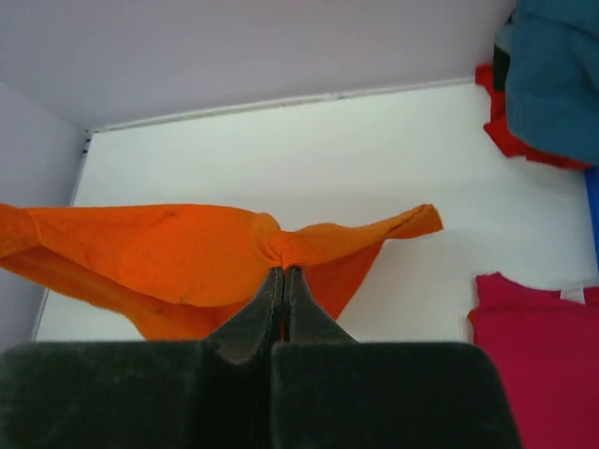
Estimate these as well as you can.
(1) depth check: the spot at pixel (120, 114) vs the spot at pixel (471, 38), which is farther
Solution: The spot at pixel (120, 114)
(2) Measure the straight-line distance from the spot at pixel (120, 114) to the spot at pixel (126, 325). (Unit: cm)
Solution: 45.8 centimetres
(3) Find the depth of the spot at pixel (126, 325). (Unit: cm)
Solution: 65.6 centimetres
